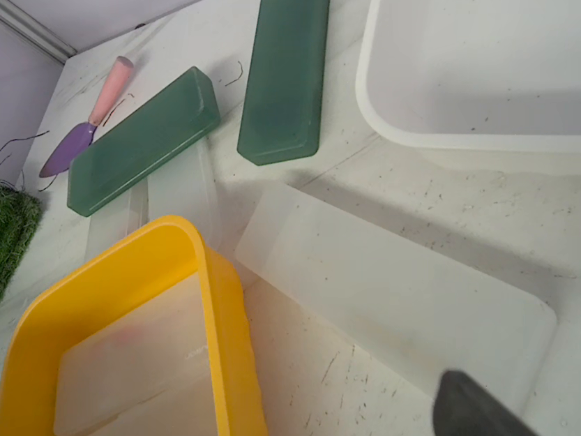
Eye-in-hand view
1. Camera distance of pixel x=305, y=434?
0.329 meters
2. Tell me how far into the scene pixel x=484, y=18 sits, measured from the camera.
0.351 meters
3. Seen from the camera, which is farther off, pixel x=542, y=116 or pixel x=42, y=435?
pixel x=42, y=435
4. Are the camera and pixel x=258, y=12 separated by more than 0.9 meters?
nope
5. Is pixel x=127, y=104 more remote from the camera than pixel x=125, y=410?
yep
